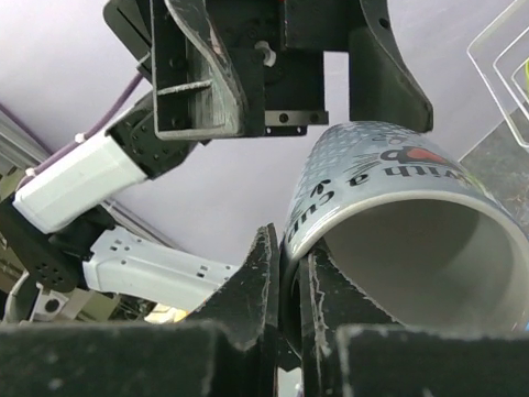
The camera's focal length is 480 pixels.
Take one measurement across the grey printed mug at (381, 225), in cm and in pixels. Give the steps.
Physical size ≈ 5.9 cm
Endpoints: (288, 221), (521, 231)
Apparent size = √((521 − 288)² + (231 − 221)²) = 233 px
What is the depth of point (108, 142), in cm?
39.3
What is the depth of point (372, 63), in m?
0.255
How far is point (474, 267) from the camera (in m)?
0.148
